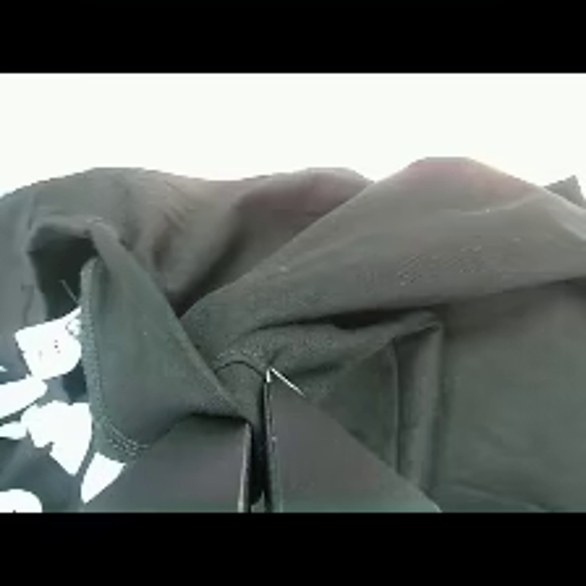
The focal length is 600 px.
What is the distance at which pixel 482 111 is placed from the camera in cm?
32.0

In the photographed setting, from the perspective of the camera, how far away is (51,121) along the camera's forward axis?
1.455ft

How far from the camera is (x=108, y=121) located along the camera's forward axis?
429mm

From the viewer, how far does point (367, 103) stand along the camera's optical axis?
1.137ft

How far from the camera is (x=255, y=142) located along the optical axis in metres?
0.379

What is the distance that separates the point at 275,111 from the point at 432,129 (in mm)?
98

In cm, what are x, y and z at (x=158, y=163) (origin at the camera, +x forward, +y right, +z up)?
(40.9, -6.6, 11.0)

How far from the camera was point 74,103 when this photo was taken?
438mm

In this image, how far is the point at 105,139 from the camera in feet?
1.412

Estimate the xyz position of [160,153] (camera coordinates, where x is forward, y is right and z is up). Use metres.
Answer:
(0.409, -0.064, 0.117)

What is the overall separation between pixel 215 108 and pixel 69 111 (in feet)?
0.397

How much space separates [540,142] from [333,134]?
0.112 meters

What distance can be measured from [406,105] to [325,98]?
49 mm

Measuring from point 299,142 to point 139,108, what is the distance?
0.125 meters

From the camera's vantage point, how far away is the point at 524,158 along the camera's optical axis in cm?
31.2

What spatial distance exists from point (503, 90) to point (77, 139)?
287mm

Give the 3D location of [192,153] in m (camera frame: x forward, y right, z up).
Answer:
(0.399, -0.042, 0.114)

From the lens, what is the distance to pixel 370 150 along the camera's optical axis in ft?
1.135
